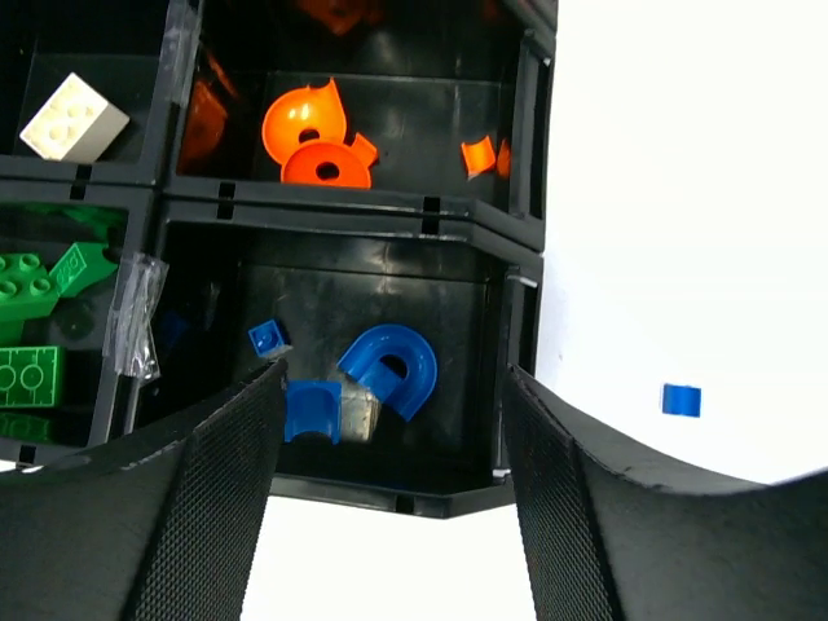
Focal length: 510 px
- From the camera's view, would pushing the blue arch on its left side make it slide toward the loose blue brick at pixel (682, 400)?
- Yes
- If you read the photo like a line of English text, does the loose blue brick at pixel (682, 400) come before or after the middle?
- After
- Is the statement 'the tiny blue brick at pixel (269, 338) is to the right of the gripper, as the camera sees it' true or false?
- False
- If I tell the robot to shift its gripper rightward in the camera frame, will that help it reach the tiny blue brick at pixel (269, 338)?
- No
